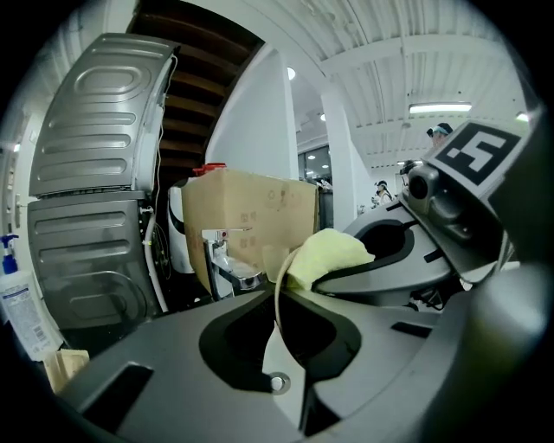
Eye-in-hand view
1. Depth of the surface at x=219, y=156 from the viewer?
Estimated at 1.55 metres.
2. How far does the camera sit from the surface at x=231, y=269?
About 0.19 metres.
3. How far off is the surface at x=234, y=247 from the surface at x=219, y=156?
roughly 1.65 metres
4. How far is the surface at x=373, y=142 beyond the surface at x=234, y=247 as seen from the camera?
About 2.40 metres.
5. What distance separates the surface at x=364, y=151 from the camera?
It's 3.32 metres away.
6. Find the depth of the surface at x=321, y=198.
The depth is 1.72 metres.
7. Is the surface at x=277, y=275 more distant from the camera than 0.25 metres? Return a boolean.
true
